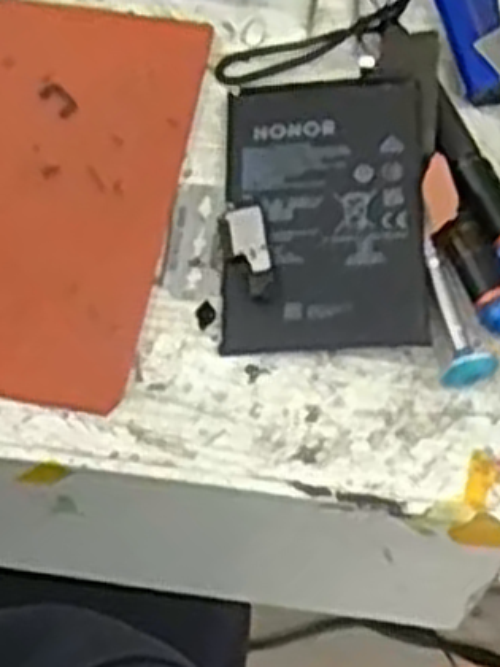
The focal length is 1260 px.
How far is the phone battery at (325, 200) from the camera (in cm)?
40.9
